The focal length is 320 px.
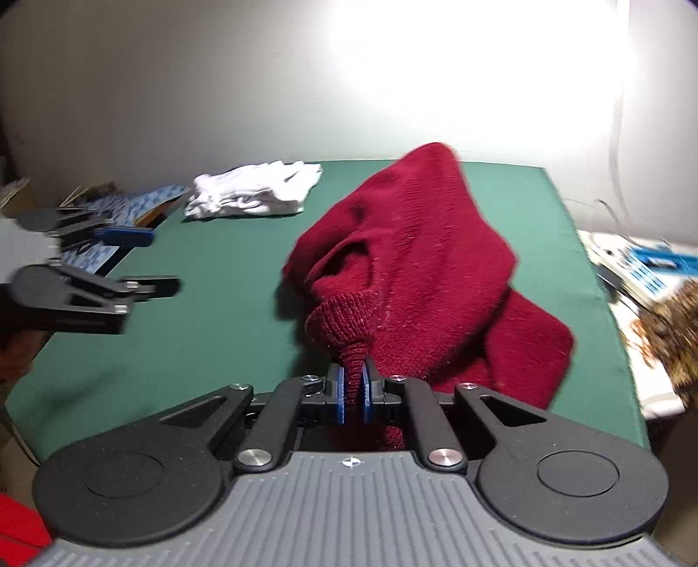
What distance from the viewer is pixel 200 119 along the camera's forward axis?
69.2 centimetres

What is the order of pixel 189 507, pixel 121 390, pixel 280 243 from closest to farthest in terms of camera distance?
pixel 189 507
pixel 121 390
pixel 280 243

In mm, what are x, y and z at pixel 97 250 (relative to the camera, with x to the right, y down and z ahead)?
(-591, -91, 576)

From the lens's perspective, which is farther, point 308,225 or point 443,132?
point 443,132

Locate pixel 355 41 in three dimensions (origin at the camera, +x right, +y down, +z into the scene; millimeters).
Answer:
(4, -500, 517)

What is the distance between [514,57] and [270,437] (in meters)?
0.711

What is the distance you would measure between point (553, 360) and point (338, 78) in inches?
25.47

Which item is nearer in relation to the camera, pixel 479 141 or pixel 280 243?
pixel 280 243

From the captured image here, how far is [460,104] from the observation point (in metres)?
0.559

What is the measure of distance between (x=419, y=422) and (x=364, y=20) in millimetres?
696

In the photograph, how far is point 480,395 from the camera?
85 millimetres

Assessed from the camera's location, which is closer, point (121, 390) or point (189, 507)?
point (189, 507)

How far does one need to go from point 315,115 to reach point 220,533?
743mm

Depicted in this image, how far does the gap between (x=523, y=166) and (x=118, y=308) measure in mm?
727

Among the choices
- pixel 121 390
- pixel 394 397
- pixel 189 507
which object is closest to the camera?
pixel 189 507

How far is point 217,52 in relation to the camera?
0.565 meters

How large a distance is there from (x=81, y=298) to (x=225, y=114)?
690 mm

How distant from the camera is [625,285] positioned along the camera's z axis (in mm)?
445

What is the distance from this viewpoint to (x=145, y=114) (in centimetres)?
69.8

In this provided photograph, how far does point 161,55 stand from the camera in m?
0.569

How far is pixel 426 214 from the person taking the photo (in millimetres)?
200

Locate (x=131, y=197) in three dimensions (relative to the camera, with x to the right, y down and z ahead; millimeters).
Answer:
(-696, -290, 819)

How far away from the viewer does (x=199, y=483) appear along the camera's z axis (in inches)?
1.82
